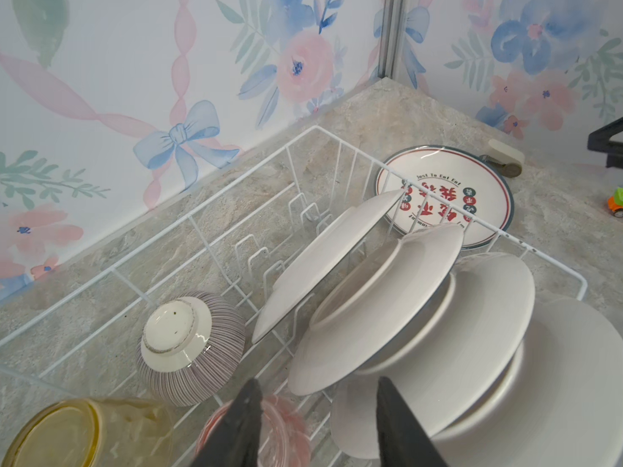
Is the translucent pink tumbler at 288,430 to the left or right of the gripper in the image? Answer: Left
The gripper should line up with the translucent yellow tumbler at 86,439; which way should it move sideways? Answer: Left
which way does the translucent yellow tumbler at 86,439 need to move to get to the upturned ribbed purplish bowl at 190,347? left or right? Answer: Right
